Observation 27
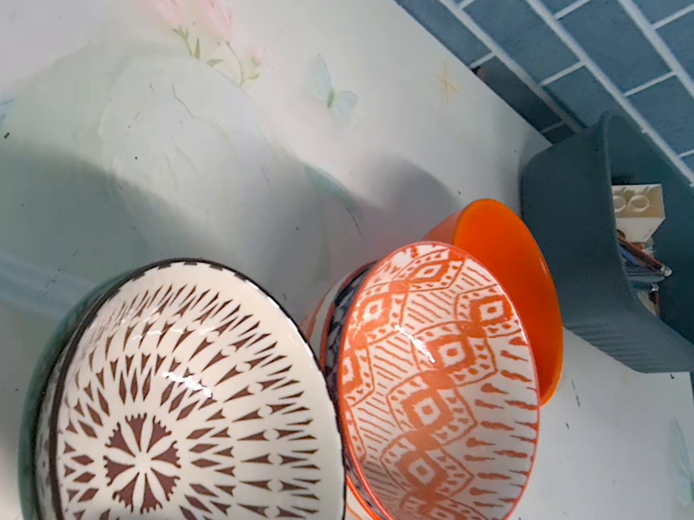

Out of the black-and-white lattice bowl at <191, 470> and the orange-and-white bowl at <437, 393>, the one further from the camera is the orange-and-white bowl.
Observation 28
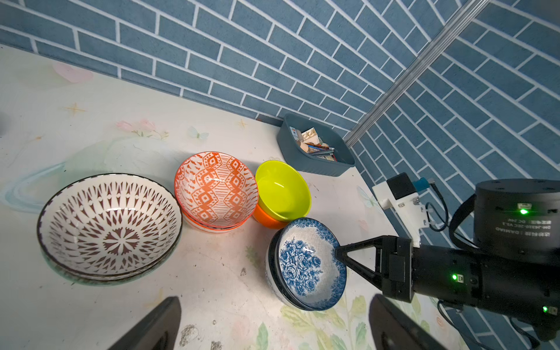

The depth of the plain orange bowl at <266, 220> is 33.3 cm.
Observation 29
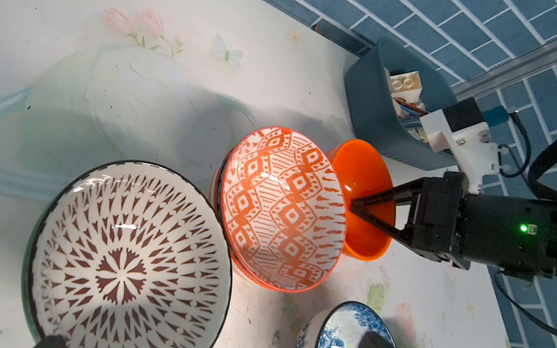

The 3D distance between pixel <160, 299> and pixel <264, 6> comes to 38.2 cm.
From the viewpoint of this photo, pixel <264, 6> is 42.4 cm away.
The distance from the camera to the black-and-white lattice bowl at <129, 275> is 18.8 cm.
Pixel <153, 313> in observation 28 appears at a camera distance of 7.9 cm.
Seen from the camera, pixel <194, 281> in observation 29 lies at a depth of 19.9 cm.
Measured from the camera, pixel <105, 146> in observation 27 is 23.1 cm away.
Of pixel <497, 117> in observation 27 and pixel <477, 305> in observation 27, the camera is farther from pixel <497, 117> in observation 27.
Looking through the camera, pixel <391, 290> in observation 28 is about 21.9 cm away.
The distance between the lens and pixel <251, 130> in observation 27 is 30.9 cm.
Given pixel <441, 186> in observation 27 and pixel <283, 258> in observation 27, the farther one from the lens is pixel <441, 186> in observation 27.
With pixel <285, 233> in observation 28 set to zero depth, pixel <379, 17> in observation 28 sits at 21.3 cm.
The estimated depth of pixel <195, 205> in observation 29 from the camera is 19.8 cm.
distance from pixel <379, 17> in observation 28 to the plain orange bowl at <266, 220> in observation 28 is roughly 56.0 cm
